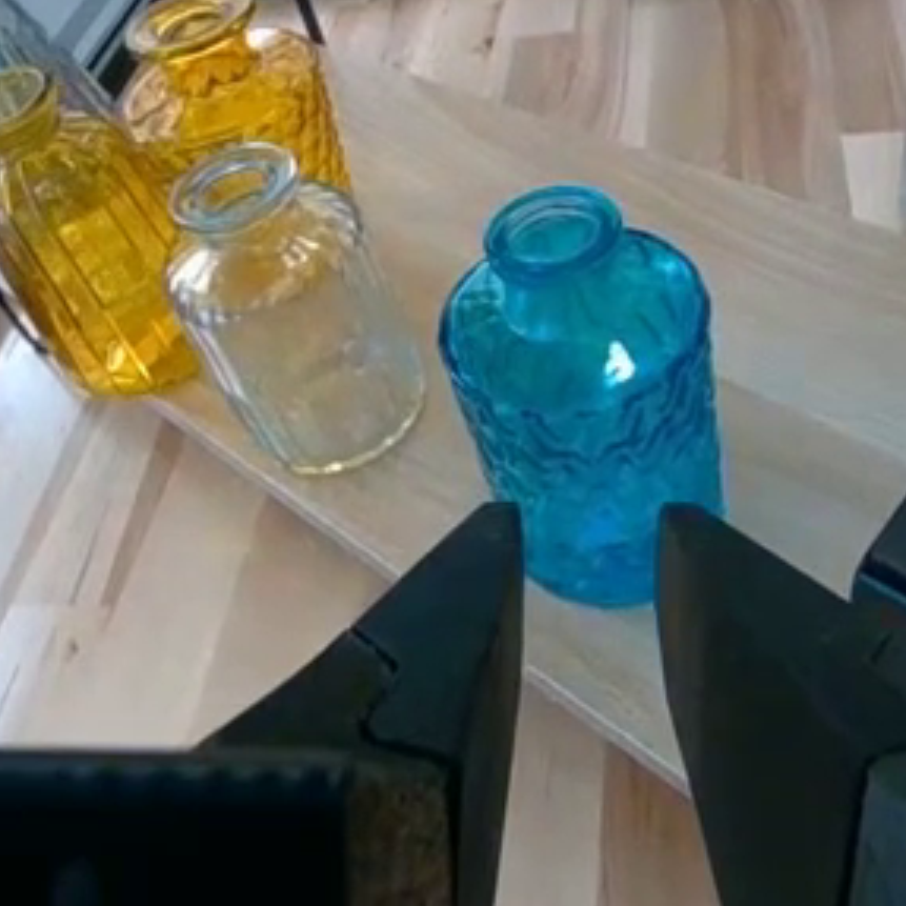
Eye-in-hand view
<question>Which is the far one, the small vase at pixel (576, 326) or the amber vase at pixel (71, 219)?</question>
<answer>the amber vase</answer>
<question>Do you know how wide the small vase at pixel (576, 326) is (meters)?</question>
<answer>0.058 meters</answer>
